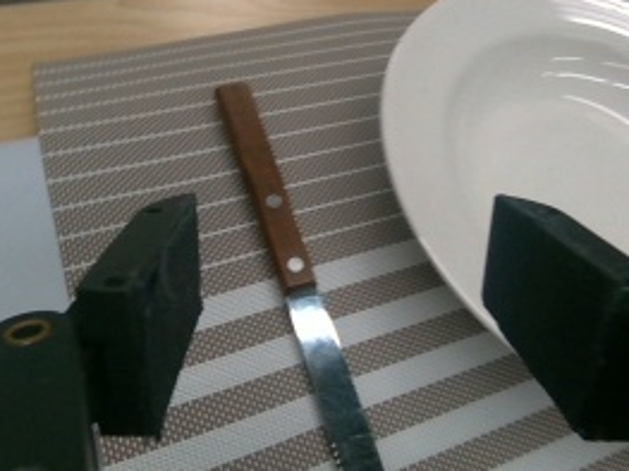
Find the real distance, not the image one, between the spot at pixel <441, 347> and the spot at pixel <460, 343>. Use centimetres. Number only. 0.9
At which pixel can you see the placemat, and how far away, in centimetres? <132, 118>, 22.2 cm
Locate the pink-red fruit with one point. No pink-red fruit in this image.
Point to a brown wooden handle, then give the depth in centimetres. <264, 192>, 20.7 cm
